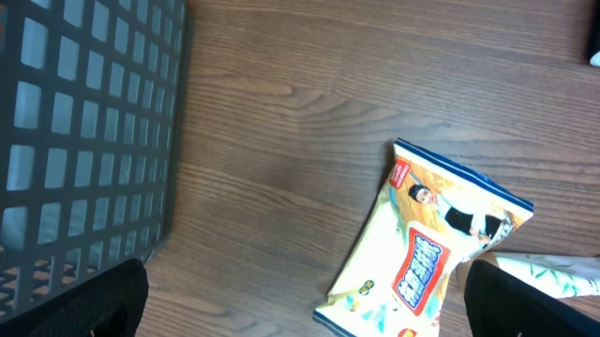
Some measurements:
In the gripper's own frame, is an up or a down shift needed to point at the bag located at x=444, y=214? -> down
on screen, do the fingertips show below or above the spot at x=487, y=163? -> below
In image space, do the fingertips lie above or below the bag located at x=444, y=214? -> below
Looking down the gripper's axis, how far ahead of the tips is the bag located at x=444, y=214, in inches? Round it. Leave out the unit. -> 6
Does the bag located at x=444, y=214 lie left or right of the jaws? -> right
